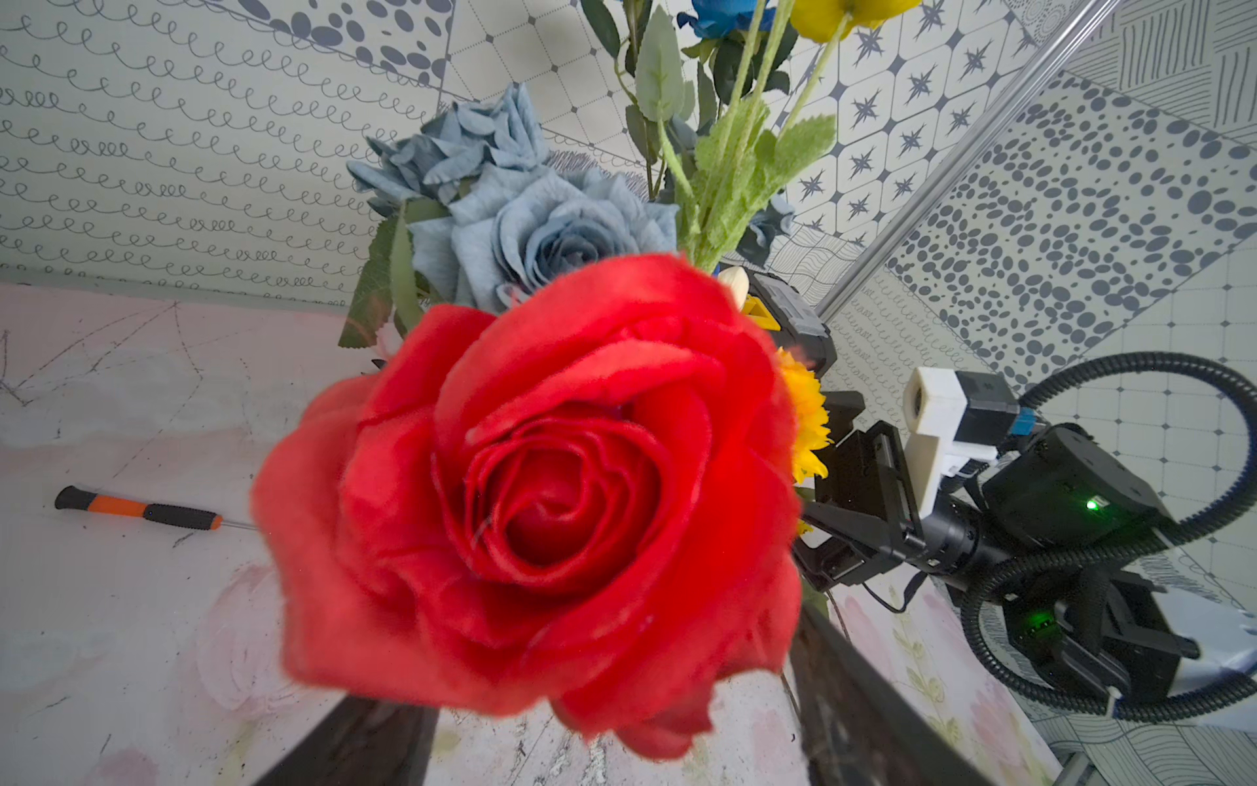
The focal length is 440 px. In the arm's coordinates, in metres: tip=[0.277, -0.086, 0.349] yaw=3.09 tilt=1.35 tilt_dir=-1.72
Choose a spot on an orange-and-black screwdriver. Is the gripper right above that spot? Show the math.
Orange-and-black screwdriver: at (139, 509)
Going straight down, the gripper lands at: (620, 631)
Offset right in the picture: about -0.258 m
Offset up in the picture: about 0.153 m
Picture right, in the arm's axes = (cos(yaw), sin(yaw)) = (cos(3.09), sin(3.09)) = (-0.999, 0.052)
Picture up, in the arm's axes = (-sin(yaw), cos(yaw)) = (-0.052, -0.999)
Move = offset right * picture right + offset up * picture up = -0.258 * (-0.999, 0.052) + 0.153 * (-0.052, -0.999) = (0.250, -0.166) m
New position = tip + move = (0.277, -0.086) + (0.250, -0.166) = (0.527, -0.252) m
Length of the move = sqrt(0.250^2 + (-0.166)^2) = 0.300 m
Lined up (within 0.02 m)? 0.300 >= 0.02, so no
